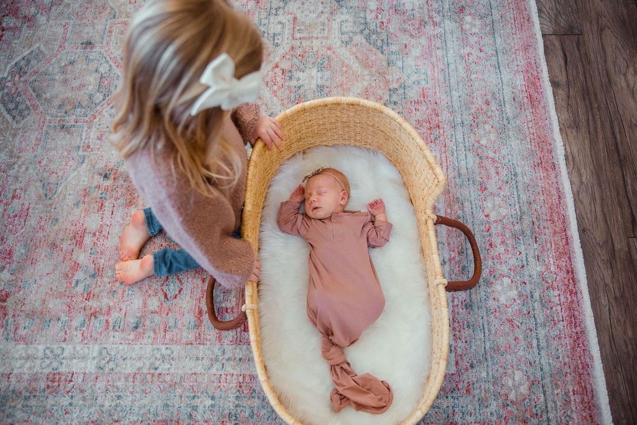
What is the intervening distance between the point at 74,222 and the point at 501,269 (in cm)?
134

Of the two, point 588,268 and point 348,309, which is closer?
point 348,309

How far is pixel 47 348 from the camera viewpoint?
1174 mm

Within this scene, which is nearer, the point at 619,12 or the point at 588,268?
the point at 588,268

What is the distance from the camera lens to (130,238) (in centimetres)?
124

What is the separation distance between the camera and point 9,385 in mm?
1145

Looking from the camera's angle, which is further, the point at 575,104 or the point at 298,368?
the point at 575,104

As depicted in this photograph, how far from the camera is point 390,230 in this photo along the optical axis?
3.88 ft

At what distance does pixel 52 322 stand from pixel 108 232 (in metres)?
0.30

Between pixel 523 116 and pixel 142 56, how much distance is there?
1272mm

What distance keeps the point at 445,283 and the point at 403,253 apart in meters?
0.19

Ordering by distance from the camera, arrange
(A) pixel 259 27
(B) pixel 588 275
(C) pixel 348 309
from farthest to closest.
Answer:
(A) pixel 259 27
(B) pixel 588 275
(C) pixel 348 309

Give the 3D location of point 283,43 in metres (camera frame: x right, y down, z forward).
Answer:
(-0.13, -0.61, 1.48)

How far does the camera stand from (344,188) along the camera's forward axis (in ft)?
4.01

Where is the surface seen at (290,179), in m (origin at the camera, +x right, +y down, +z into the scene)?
(-0.09, -0.10, 1.27)

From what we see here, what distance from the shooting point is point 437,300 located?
104 cm

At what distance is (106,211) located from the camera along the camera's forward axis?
130 cm

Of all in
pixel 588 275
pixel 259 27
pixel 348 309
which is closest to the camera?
pixel 348 309

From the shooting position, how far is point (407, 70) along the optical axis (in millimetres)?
1459

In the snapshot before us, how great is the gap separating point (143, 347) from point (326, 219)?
64 cm

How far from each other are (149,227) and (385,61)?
3.23 feet

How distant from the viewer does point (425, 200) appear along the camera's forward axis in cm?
109

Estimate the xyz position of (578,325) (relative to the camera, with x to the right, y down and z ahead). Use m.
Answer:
(0.77, 0.33, 1.21)
